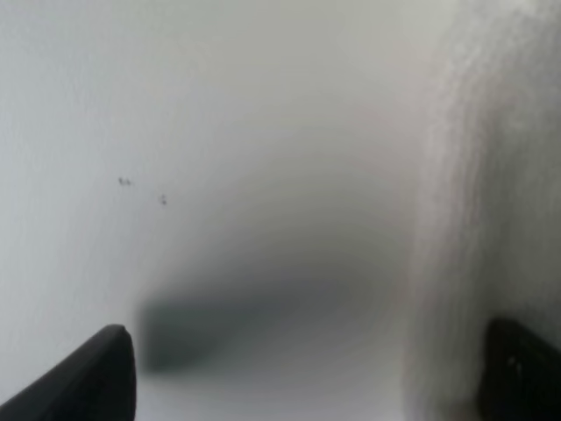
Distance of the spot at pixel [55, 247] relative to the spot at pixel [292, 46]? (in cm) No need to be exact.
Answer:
Roughly 7 cm in a straight line.
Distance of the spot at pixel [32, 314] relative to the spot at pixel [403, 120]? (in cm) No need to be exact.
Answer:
Roughly 10 cm in a straight line.
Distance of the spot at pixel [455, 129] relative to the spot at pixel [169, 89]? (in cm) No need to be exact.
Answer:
Roughly 6 cm in a straight line.
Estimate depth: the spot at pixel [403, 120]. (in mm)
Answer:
Close to 112 mm.
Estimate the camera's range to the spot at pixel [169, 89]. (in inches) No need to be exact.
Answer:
The camera is 4 in from the spot at pixel [169, 89].
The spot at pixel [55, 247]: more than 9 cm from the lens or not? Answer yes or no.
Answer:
yes
